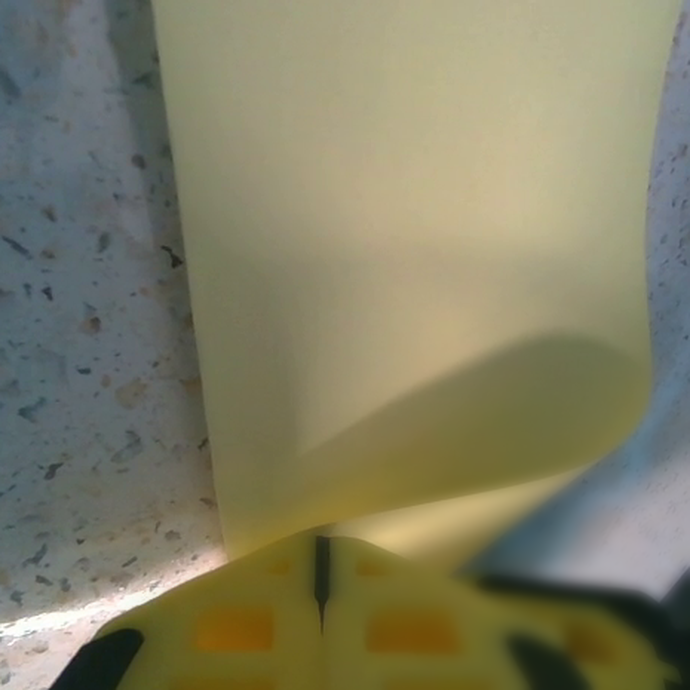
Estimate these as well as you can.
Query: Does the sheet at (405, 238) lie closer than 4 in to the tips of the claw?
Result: yes
